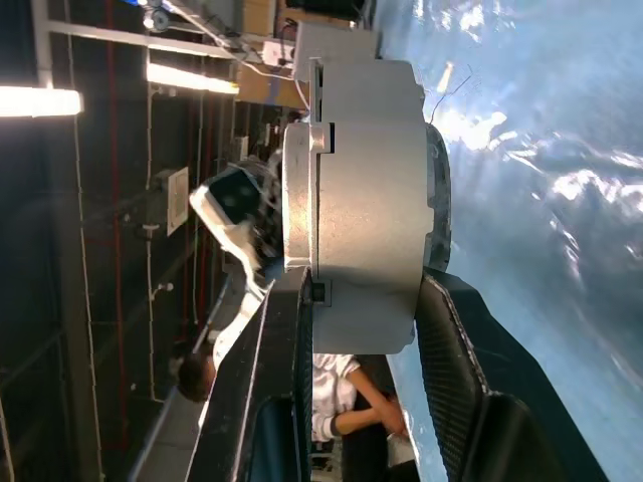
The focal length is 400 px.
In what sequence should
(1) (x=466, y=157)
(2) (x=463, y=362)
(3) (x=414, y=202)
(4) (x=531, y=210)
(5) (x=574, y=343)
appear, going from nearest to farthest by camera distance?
(2) (x=463, y=362)
(3) (x=414, y=202)
(5) (x=574, y=343)
(4) (x=531, y=210)
(1) (x=466, y=157)

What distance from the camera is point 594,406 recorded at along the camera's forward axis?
0.423 ft

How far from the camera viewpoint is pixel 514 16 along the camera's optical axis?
22.4 centimetres

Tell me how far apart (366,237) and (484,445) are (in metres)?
0.04

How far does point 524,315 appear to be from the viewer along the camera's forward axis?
0.17m

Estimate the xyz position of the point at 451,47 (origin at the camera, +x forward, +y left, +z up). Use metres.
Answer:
(0.325, -0.112, 0.164)

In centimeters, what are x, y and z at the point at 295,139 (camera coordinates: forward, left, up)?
(10.0, 0.5, 2.7)

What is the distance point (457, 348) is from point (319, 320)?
3.8 cm

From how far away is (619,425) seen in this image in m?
0.12

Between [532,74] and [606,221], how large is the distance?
0.10 metres

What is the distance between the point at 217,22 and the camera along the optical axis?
94.6 centimetres

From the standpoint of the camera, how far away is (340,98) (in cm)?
9.5

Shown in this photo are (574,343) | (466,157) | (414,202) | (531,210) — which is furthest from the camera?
(466,157)

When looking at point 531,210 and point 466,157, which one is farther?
point 466,157

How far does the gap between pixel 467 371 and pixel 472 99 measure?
0.25 meters

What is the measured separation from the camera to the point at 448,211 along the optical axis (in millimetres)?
104

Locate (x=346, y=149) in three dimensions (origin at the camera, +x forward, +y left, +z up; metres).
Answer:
(0.089, -0.007, 0.022)

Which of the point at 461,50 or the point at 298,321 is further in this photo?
the point at 461,50

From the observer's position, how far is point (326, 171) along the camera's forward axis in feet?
0.29

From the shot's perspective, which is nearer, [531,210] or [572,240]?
[572,240]

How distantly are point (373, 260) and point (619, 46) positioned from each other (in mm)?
135

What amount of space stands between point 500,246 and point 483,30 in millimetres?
162

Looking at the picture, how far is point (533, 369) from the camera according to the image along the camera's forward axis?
62 mm
